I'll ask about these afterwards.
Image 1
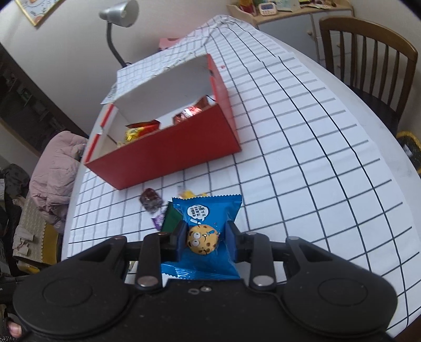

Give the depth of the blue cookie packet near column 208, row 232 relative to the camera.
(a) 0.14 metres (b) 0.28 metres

a

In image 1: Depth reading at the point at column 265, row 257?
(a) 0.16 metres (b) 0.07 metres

b

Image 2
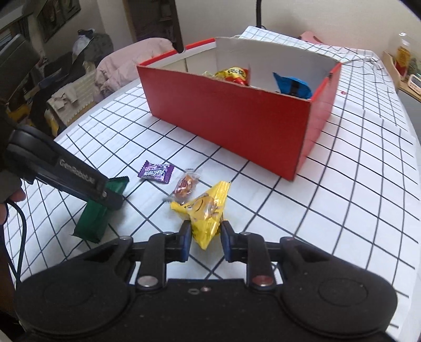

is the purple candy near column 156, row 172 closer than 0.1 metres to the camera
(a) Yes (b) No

b

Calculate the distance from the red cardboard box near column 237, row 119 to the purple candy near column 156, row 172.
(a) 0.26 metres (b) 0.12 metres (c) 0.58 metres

b

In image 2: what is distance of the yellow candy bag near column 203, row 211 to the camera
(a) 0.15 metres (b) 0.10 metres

a

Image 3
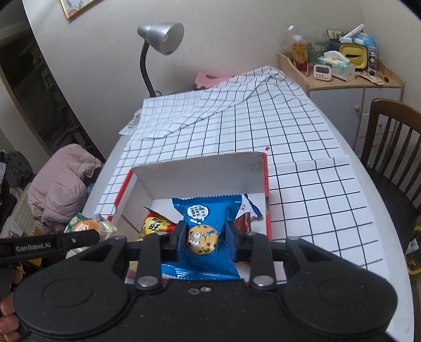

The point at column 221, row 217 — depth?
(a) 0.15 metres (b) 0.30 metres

a

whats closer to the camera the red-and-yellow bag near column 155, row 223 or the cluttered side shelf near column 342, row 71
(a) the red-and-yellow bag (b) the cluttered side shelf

a

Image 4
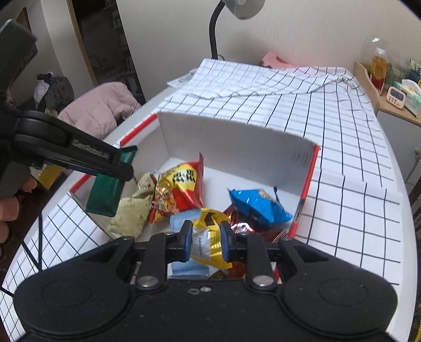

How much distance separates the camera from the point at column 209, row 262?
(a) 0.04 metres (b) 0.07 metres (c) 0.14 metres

c

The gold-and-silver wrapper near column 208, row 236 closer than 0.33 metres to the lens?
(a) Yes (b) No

a

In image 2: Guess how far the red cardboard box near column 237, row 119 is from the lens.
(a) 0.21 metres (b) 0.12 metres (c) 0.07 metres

a

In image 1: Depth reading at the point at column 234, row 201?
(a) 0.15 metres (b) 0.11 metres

a

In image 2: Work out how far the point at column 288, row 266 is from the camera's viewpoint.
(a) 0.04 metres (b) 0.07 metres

b

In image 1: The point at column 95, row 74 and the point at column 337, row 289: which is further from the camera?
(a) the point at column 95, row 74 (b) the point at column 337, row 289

a

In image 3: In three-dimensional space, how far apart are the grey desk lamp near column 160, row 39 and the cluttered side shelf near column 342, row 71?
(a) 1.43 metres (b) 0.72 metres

b

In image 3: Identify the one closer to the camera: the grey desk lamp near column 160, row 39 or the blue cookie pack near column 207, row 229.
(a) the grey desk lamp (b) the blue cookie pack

b

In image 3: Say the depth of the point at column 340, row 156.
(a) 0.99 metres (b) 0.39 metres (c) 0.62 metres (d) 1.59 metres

b

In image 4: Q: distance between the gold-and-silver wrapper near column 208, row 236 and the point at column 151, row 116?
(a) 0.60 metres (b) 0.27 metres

b

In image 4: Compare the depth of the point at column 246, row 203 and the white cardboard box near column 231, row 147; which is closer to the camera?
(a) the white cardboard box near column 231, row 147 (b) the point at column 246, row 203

b

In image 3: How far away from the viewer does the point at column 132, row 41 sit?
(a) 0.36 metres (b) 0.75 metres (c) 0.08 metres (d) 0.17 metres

b

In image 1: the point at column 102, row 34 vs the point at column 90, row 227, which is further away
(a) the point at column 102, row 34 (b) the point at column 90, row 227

a

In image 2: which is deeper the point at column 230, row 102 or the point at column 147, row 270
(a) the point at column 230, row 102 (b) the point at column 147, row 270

a

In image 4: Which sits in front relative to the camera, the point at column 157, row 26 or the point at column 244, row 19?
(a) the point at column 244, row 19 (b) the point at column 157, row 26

a

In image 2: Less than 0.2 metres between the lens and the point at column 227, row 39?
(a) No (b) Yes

a

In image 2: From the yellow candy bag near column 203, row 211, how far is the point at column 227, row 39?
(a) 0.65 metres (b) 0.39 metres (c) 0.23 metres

b

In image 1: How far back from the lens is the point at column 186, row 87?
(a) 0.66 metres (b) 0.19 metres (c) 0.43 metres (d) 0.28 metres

c

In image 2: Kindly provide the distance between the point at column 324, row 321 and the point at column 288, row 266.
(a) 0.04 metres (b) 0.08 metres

a

